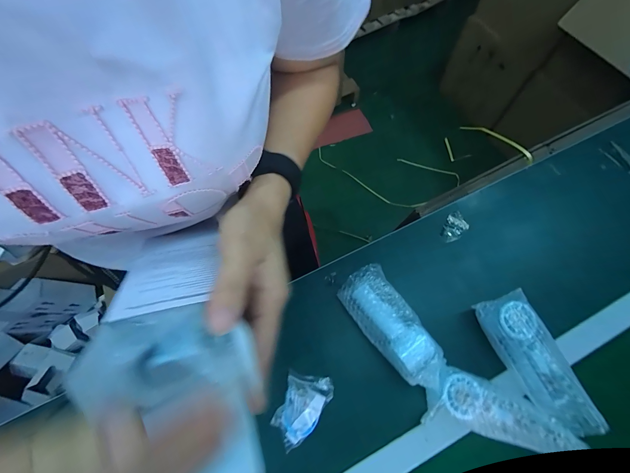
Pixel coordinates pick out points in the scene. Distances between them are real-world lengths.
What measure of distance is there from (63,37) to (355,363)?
511 mm

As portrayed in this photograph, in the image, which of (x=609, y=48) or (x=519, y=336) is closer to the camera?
(x=519, y=336)

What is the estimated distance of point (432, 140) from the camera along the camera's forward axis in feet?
8.559

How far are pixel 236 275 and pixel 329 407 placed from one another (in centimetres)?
39.9

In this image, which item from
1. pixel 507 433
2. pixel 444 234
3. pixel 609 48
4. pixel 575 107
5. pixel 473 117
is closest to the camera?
pixel 507 433

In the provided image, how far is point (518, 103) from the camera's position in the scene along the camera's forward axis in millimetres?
1313

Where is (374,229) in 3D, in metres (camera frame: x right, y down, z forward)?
(0.293, -0.034, 1.360)

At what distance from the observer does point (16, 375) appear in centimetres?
82.7

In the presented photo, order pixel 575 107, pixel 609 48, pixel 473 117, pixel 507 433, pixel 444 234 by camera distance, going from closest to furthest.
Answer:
pixel 507 433 < pixel 444 234 < pixel 609 48 < pixel 575 107 < pixel 473 117

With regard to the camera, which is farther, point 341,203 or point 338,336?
point 341,203

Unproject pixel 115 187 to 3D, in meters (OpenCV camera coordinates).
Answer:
(-0.121, -0.030, 0.168)

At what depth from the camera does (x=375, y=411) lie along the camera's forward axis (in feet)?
1.476

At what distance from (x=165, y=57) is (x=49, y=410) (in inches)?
6.89

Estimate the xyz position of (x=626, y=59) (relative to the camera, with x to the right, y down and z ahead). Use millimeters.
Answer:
(1005, -571, 889)

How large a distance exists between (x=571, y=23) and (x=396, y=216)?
2.964 feet

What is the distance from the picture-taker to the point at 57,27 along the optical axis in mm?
119

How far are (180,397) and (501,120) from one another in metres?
1.775

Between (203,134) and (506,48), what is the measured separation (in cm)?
166.8

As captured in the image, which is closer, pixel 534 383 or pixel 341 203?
pixel 534 383

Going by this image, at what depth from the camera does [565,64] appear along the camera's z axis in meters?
1.048

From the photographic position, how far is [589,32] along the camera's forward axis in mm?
941

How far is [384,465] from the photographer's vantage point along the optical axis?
418 millimetres

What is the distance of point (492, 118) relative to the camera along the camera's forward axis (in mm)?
1473
